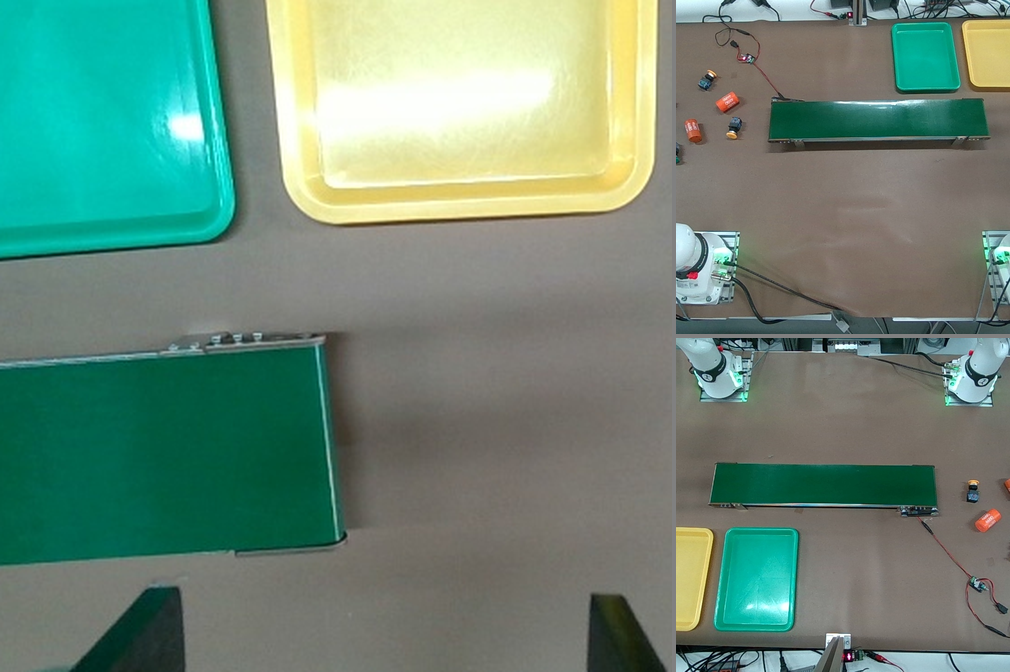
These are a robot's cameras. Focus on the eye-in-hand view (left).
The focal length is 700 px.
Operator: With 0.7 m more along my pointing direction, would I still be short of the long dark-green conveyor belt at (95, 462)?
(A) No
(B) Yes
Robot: A
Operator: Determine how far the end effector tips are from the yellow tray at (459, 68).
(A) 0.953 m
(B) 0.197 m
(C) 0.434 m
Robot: C
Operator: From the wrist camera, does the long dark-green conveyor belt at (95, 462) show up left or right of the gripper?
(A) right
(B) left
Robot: B
